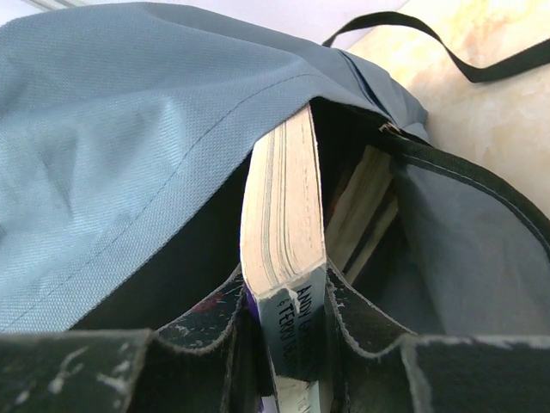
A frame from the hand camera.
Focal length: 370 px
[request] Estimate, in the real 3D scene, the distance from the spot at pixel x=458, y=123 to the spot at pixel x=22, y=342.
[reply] 388 mm
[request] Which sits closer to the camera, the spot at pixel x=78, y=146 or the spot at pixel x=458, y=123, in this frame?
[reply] the spot at pixel x=78, y=146
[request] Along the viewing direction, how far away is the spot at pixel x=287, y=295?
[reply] 92 mm
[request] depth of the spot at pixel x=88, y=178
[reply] 145 mm
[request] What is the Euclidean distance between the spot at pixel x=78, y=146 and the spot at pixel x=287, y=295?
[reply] 104 mm
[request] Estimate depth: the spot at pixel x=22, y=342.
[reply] 36 mm
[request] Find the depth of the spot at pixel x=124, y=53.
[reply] 155 mm
